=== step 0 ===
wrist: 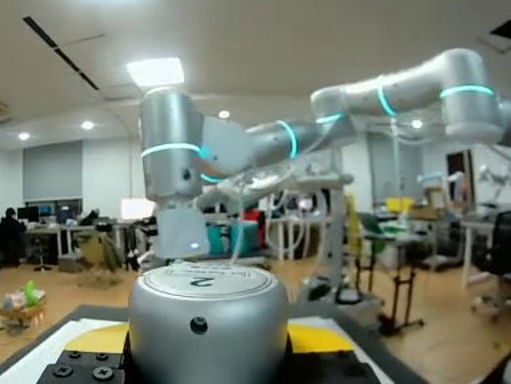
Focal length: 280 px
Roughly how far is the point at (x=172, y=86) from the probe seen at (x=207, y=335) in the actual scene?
Taking depth into account, the point at (x=172, y=86) and the probe seen at (x=207, y=335) are 3.78 metres apart.
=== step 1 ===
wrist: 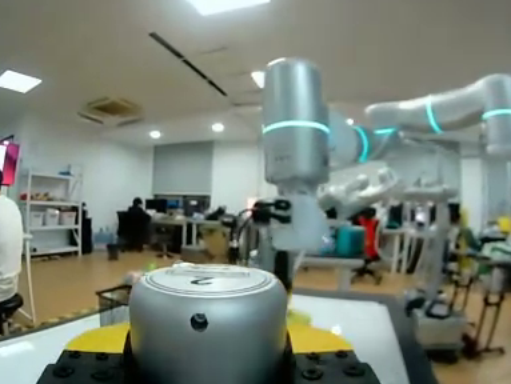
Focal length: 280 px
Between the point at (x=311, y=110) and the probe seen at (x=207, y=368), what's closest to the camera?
Of the point at (x=311, y=110) and the probe seen at (x=207, y=368), nearest the camera position is the probe seen at (x=207, y=368).
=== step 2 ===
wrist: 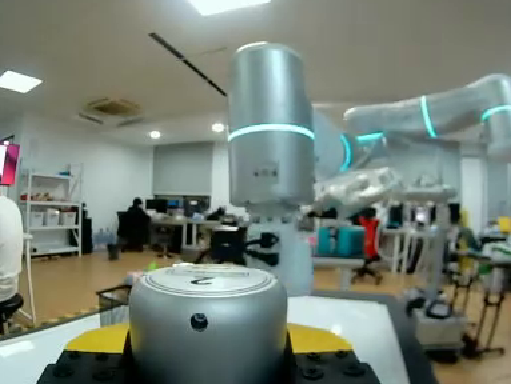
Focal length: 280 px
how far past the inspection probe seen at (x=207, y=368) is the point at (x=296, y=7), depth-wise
The point at (x=296, y=7) sits deeper in the scene than the inspection probe seen at (x=207, y=368), by 1.92 metres.
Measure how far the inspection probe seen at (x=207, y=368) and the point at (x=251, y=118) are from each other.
A straight line from the inspection probe seen at (x=207, y=368) to the point at (x=251, y=118) would be 0.25 metres long.
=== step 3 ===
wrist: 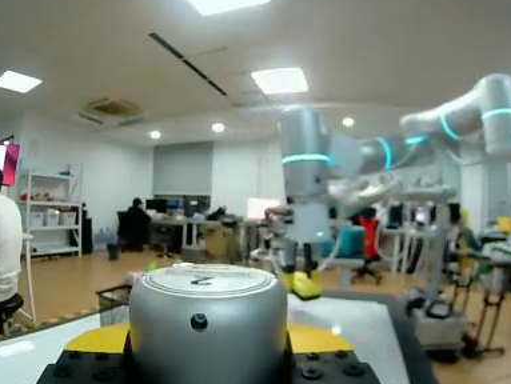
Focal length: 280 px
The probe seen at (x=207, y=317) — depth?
From where the picture was taken, the probe seen at (x=207, y=317) is about 0.07 metres away.
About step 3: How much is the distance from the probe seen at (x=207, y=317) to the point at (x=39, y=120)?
Measured point to point, the probe seen at (x=207, y=317) and the point at (x=39, y=120) are 5.50 metres apart.
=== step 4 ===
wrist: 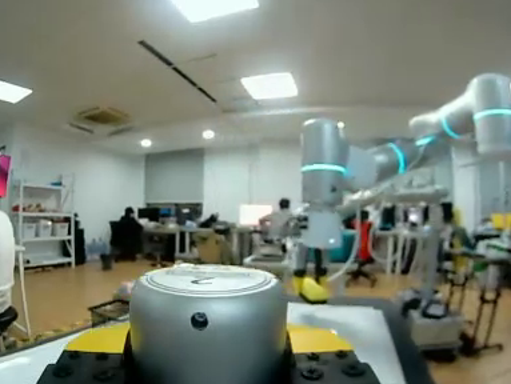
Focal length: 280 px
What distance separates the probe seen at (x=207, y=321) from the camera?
Measured from the camera, the probe seen at (x=207, y=321) is 0.07 metres away.
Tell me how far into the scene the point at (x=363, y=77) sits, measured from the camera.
The distance from the camera to the point at (x=363, y=77) is 3.10 metres.
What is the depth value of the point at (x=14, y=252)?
The camera is separated from the point at (x=14, y=252) by 1.17 metres.
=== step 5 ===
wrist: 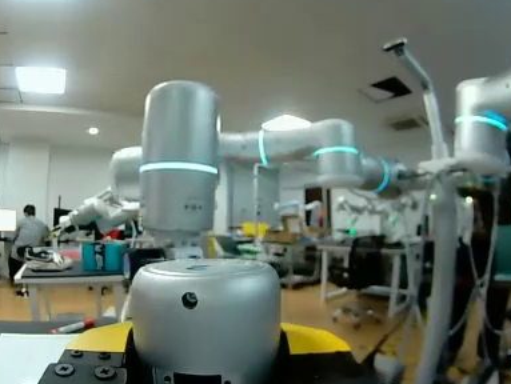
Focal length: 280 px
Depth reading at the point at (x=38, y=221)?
The camera sees the point at (x=38, y=221) at a depth of 2.87 metres.
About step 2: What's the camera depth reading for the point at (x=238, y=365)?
The point at (x=238, y=365) lies at roughly 0.07 metres from the camera.
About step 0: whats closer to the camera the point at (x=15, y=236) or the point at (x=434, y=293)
Looking at the point at (x=15, y=236) and the point at (x=434, y=293), what sits nearer the lens is the point at (x=434, y=293).
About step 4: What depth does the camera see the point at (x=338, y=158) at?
From the lens, the point at (x=338, y=158) is about 0.60 metres away.
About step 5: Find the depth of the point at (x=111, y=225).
The distance between the lens and the point at (x=111, y=225) is 1.55 metres.
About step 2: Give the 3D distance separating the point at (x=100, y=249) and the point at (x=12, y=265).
As the crow flies, the point at (x=100, y=249) to the point at (x=12, y=265) is 4.21 metres.
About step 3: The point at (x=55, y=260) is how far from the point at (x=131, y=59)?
Taking depth into account, the point at (x=131, y=59) and the point at (x=55, y=260) are 3.35 metres apart.
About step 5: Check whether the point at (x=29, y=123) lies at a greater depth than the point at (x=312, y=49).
Yes.
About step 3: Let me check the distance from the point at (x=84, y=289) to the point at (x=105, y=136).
The segment joining the point at (x=84, y=289) and the point at (x=105, y=136) has a length of 3.58 metres.
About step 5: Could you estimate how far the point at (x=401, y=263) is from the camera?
Measured from the camera, the point at (x=401, y=263) is 2.70 metres away.
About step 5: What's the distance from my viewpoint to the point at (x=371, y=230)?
Seen from the camera, the point at (x=371, y=230) lies at a depth of 3.65 metres.
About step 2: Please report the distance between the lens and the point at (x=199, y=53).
The distance from the camera to the point at (x=199, y=53) comes out to 2.72 metres.
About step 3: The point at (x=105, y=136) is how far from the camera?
Looking through the camera, the point at (x=105, y=136) is about 5.12 metres away.
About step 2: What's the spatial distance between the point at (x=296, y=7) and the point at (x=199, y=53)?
Going straight from the point at (x=296, y=7) to the point at (x=199, y=53) covers 1.20 metres.
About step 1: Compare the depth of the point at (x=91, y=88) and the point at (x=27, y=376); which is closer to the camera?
In the depth comparison of the point at (x=91, y=88) and the point at (x=27, y=376), the closer one is the point at (x=27, y=376).
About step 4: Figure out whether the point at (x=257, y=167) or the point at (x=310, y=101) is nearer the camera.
Out of the point at (x=310, y=101) and the point at (x=257, y=167), closest to the camera is the point at (x=310, y=101).
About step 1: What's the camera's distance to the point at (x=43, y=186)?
The point at (x=43, y=186) appears at a camera distance of 3.90 metres.
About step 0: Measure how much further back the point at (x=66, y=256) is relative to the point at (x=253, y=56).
The distance from the camera to the point at (x=66, y=256) exceeds that to the point at (x=253, y=56) by 0.86 metres.
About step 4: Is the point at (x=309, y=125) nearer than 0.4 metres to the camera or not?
No.
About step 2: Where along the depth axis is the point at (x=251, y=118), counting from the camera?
The point at (x=251, y=118) appears at a camera distance of 0.29 metres.
